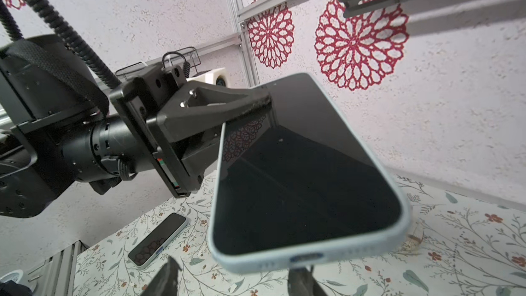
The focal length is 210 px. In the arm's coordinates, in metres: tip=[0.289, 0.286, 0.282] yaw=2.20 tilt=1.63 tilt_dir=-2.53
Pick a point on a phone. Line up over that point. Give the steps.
Phone: pixel (304, 180)
Where the gripper would land: (235, 275)
Gap right in the picture ≈ 0.039 m
Gap up in the picture ≈ 0.008 m
Picture right, in the arm's axes = (cos(yaw), sin(yaw)) = (cos(2.20), sin(2.20)) = (-0.589, 0.808)
Picture up, in the arm's axes = (-sin(yaw), cos(yaw)) = (-0.808, -0.589)
Move = gap right × picture right + gap up × picture up = 0.039 × (-0.589, 0.808) + 0.008 × (-0.808, -0.589) = (-0.029, 0.027) m
New position = tip + move = (0.289, 0.286) + (-0.029, 0.027) = (0.260, 0.313) m
Length of the move = √((-0.029)² + 0.027²) = 0.040 m
Lined up already (within 0.02 m)? 0.040 ≥ 0.02, so no
